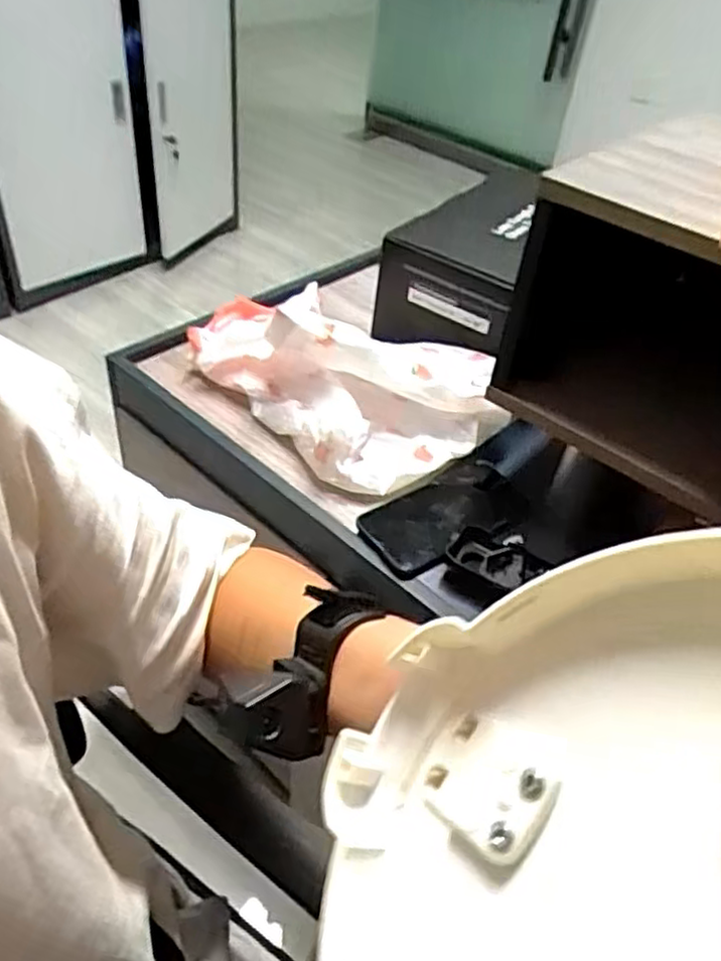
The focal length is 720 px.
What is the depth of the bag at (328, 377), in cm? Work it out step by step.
Edge pixels: (190, 329), (474, 448)
Physical size: about 33.4 cm
Size in the image = sqrt((474 - 190)^2 + (448 - 329)^2) = 308 px
Depth = focal length * physical size / size in the image = 720 * 33.4 / 308 = 78.1 cm
